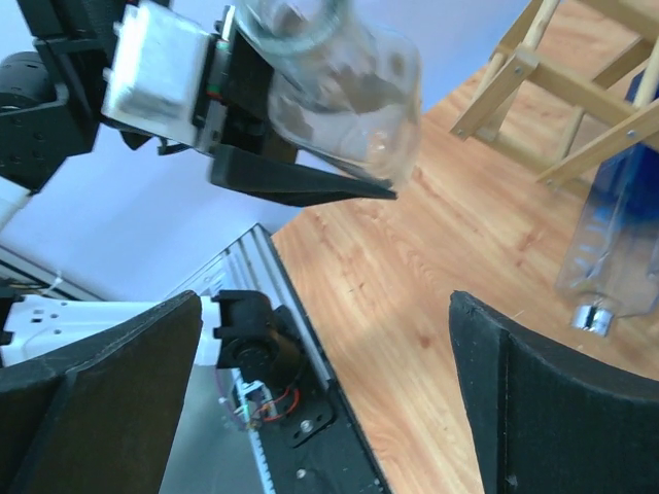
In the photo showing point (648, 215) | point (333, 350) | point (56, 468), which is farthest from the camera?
point (333, 350)

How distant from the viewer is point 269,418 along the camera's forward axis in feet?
1.847

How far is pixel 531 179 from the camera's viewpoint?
0.559 meters

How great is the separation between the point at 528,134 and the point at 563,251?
19.9 cm

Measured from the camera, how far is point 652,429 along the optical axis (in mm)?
52

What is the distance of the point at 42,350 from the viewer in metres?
0.412

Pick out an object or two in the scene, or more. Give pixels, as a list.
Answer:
- wine bottle (352, 83)

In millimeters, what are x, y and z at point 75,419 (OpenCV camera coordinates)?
(-46, 31, 80)

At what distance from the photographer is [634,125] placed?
1.107ft

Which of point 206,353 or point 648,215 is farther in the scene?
point 206,353

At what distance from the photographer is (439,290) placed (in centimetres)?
54.3

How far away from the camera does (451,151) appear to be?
66.2cm

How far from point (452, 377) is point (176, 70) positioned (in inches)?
16.16

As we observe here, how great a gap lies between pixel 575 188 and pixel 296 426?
411 millimetres

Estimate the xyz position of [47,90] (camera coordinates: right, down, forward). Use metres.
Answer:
(-0.177, -0.099, 0.280)

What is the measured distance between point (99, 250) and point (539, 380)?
0.781 metres

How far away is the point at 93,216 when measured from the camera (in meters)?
0.703

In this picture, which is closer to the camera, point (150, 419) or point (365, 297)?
point (150, 419)
